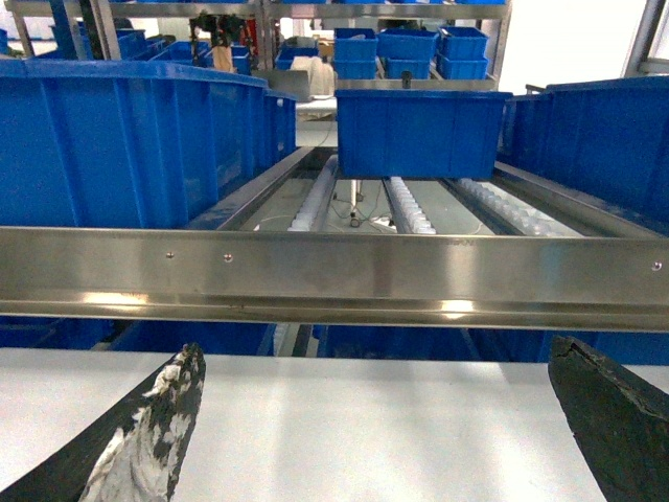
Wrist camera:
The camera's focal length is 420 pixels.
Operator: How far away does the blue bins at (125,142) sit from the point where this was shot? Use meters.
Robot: About 0.371 m
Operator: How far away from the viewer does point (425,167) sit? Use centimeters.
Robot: About 85.2 cm
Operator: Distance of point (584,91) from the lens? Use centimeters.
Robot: About 66.6 cm
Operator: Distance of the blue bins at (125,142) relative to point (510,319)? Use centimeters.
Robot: About 39.9 cm
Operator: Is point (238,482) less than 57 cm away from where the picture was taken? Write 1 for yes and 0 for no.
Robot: 1
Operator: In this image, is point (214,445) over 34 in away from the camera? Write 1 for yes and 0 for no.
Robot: 0
